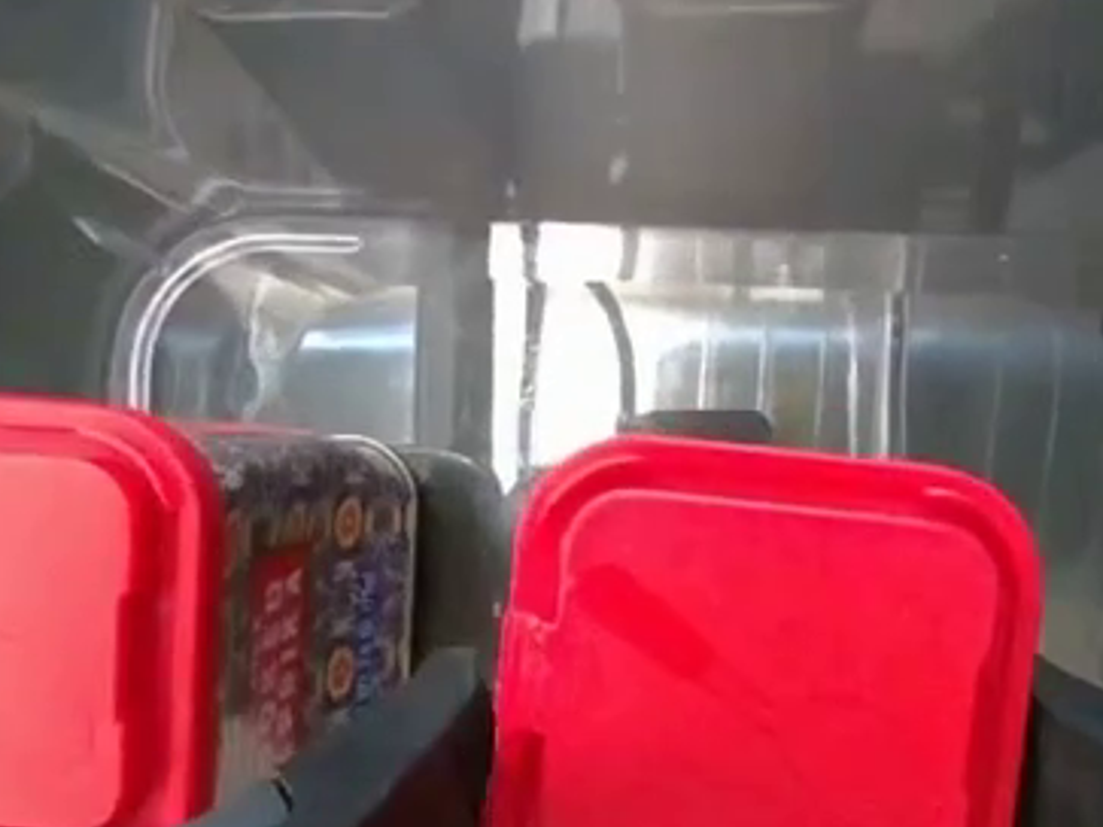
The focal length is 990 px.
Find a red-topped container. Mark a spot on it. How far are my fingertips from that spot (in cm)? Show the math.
Where the fingertips would meet: pixel (731, 702), depth: about 11.0 cm
Red-topped container: pixel (761, 746), depth: about 8.5 cm
Forward = object depth - fingertip depth = 8.5 - 11.0 = -2.5 cm
Right of the fingertips: about 0.0 cm
Down from the fingertips: about -0.1 cm
Distance = sqrt(forward^2 + right^2 + down^2) = sqrt((-2.5)^2 + 0.0^2 + (-0.1)^2) = 2.5 cm
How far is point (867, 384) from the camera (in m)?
0.167
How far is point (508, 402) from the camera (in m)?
0.170
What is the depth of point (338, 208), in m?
0.169
